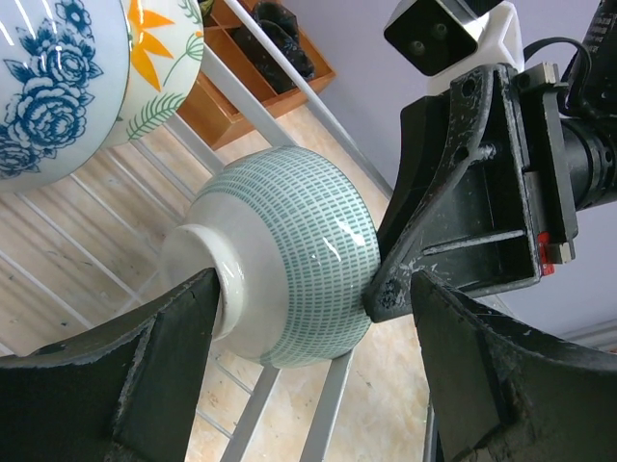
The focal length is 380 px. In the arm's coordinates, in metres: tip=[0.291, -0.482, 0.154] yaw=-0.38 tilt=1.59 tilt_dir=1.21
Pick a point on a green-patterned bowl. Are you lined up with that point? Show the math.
Green-patterned bowl: at (283, 228)
Going straight down, the gripper lands at: (315, 280)
Offset right in the image ≈ -0.020 m
Offset up in the image ≈ 0.012 m
Image right, in the arm's axes = (cos(yaw), sin(yaw)) = (cos(-0.38), sin(-0.38)) = (0.929, -0.371)
Image up, in the arm's axes = (-sin(yaw), cos(yaw)) = (0.371, 0.929)
Move = offset right * image right + offset up * image up = -0.020 * (0.929, -0.371) + 0.012 * (0.371, 0.929) = (-0.014, 0.019) m
New position = tip + move = (0.291, -0.482) + (-0.014, 0.019) = (0.277, -0.463) m
Distance to move = sqrt((-0.014)^2 + 0.019^2) = 0.024 m
Lined up (within 0.02 m)? 0.024 >= 0.02, so no
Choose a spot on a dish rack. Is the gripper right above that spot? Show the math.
Dish rack: at (82, 236)
Going straight down, the gripper lands at: (315, 280)
Offset right in the image ≈ -0.080 m
Offset up in the image ≈ 0.064 m
Image right, in the arm's axes = (cos(yaw), sin(yaw)) = (cos(-0.38), sin(-0.38)) = (0.929, -0.371)
Image up, in the arm's axes = (-sin(yaw), cos(yaw)) = (0.371, 0.929)
Move = offset right * image right + offset up * image up = -0.080 * (0.929, -0.371) + 0.064 * (0.371, 0.929) = (-0.051, 0.089) m
New position = tip + move = (0.291, -0.482) + (-0.051, 0.089) = (0.240, -0.393) m
Distance to move = sqrt((-0.051)^2 + 0.089^2) = 0.103 m
Lined up (within 0.02 m)? 0.103 >= 0.02, so no
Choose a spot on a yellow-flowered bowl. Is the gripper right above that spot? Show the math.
Yellow-flowered bowl: at (166, 26)
Going straight down, the gripper lands at: (315, 280)
Offset right in the image ≈ -0.092 m
Offset up in the image ≈ 0.106 m
Image right, in the arm's axes = (cos(yaw), sin(yaw)) = (cos(-0.38), sin(-0.38)) = (0.929, -0.371)
Image up, in the arm's axes = (-sin(yaw), cos(yaw)) = (0.371, 0.929)
Move = offset right * image right + offset up * image up = -0.092 * (0.929, -0.371) + 0.106 * (0.371, 0.929) = (-0.046, 0.133) m
New position = tip + move = (0.291, -0.482) + (-0.046, 0.133) = (0.245, -0.349) m
Distance to move = sqrt((-0.046)^2 + 0.133^2) = 0.141 m
Lined up (within 0.02 m)? 0.141 >= 0.02, so no
